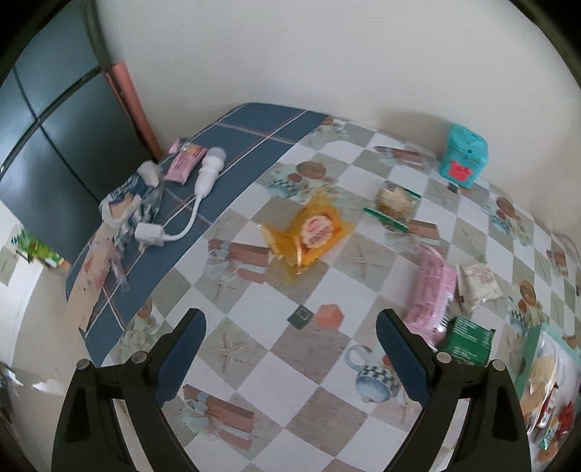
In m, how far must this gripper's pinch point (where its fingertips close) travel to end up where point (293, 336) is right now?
0.114

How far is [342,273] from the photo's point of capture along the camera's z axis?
0.846ft

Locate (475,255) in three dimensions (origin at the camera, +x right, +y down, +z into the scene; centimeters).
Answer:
(27.0, 0.9, 24.0)

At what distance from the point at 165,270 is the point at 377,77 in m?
0.509

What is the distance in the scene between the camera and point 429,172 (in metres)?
0.328

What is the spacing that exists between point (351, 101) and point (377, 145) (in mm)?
125

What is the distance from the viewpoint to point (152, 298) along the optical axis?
269 mm

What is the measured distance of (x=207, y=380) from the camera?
0.210 metres

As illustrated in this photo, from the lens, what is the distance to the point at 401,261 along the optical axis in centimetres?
25.5

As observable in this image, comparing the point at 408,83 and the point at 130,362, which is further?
the point at 408,83

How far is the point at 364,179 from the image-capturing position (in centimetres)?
33.1

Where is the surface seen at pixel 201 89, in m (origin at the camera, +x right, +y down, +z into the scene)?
(-0.314, -0.573, 0.600)

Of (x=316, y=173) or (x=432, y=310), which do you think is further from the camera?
(x=316, y=173)

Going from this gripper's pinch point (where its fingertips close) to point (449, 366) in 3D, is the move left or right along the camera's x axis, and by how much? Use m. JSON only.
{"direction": "right", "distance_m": 0.058}

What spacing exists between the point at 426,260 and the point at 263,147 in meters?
0.349

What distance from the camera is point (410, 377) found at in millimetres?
68

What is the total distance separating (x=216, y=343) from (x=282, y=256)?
0.128m

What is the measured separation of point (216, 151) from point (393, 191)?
30.6 cm

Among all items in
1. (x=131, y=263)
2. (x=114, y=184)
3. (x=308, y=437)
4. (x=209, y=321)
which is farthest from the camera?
(x=114, y=184)

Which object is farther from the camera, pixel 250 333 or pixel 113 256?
pixel 113 256

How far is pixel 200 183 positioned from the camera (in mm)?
340

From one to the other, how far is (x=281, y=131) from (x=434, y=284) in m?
0.410

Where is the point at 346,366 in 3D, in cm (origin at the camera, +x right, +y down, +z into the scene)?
(5.9, 12.2, 20.5)

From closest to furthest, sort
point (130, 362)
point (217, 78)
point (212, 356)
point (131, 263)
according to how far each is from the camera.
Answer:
1. point (130, 362)
2. point (212, 356)
3. point (131, 263)
4. point (217, 78)

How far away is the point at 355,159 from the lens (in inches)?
14.11

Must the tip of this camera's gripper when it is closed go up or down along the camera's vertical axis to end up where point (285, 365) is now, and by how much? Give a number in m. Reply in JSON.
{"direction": "down", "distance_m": 0.088}

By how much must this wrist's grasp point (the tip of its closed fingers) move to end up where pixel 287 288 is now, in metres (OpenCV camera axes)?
(-0.003, 0.010, 0.127)
